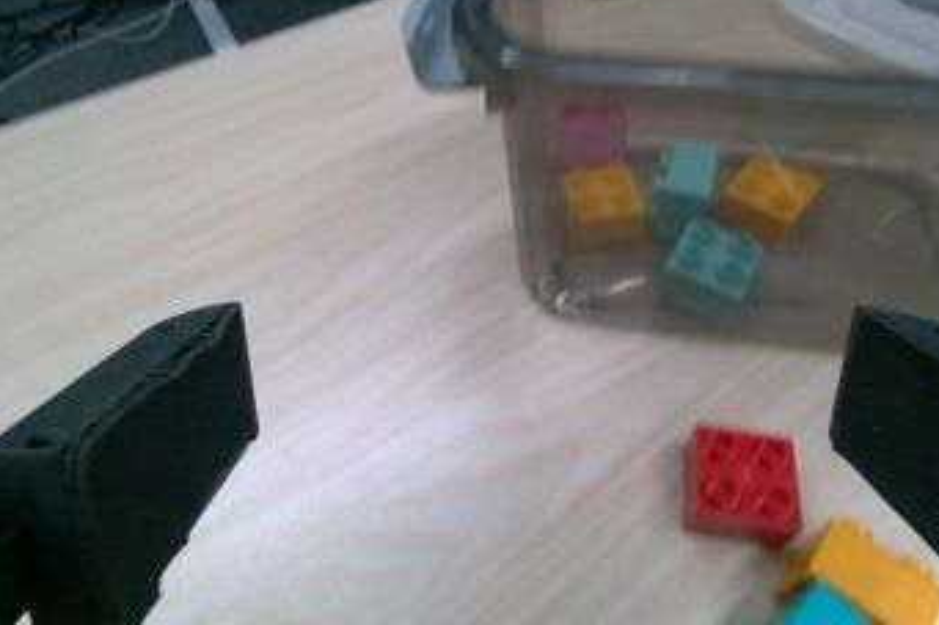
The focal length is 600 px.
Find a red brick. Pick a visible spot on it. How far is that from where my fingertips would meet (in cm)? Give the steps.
Where the fingertips would meet: pixel (538, 334), depth ≈ 11.4 cm
Red brick: pixel (742, 483), depth ≈ 18.9 cm
Ahead = object depth - fingertip depth = 18.9 - 11.4 = 7.5 cm
Right of the fingertips ≈ 7.1 cm
Down from the fingertips ≈ 5.2 cm
Total distance = √(ahead² + right² + down²) = √(7.5² + 7.1² + 5.2²) = 11.6 cm
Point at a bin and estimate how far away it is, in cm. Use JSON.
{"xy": [866, 89], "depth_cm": 13.4}
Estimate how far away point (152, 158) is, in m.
0.340
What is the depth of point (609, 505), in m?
0.207
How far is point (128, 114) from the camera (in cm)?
36.8
